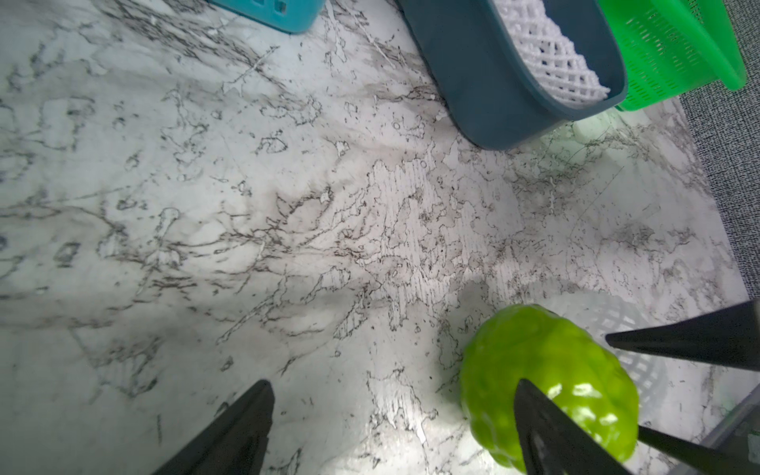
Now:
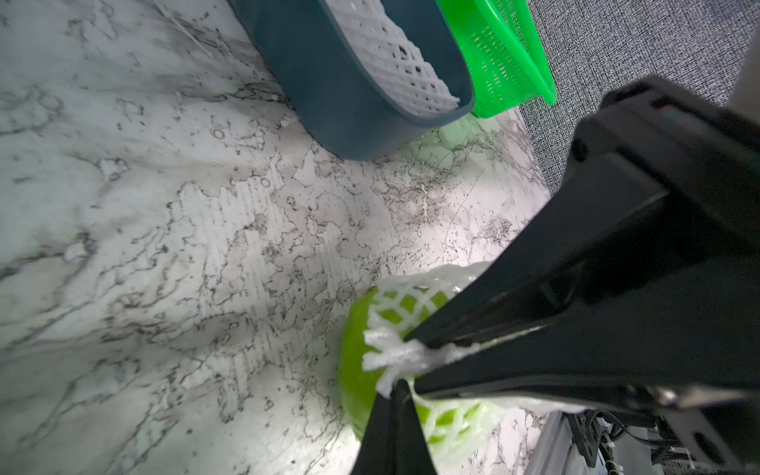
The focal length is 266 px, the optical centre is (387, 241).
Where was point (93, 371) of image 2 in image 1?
[330, 271]
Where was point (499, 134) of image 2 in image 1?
[648, 129]
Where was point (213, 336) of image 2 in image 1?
[387, 269]
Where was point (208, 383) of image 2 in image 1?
[384, 300]
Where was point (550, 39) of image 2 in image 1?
[744, 7]
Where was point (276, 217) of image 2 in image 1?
[429, 192]
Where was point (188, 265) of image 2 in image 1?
[376, 217]
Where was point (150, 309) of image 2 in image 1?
[356, 241]
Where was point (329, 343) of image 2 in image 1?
[460, 299]
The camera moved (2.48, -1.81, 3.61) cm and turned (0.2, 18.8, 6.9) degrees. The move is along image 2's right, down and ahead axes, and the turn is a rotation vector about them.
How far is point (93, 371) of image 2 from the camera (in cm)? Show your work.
Same point in image 1: (330, 271)
Lens distortion: small, but non-square pixels can throw off triangulation
Depth ≈ 8.5 cm
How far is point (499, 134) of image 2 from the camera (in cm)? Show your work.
Same point in image 1: (648, 129)
Lens distortion: small
With the camera's turn undone = (648, 129) rotated by (-0.2, -18.8, -6.9) degrees = (504, 133)
Disparity in x = 504 - 499 = 5 px, too small to triangulate
Depth ≈ 45.5 cm
